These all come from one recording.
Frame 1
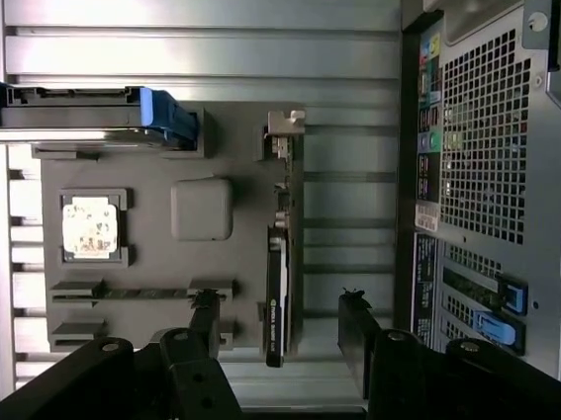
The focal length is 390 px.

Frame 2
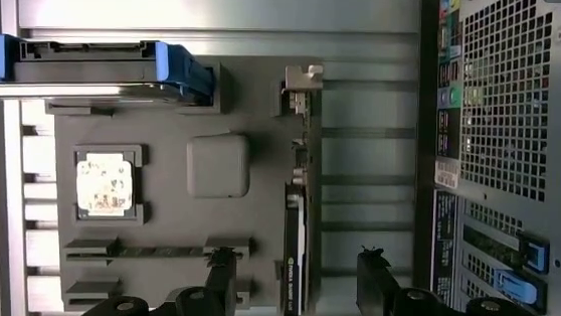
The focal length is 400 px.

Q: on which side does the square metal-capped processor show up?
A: left
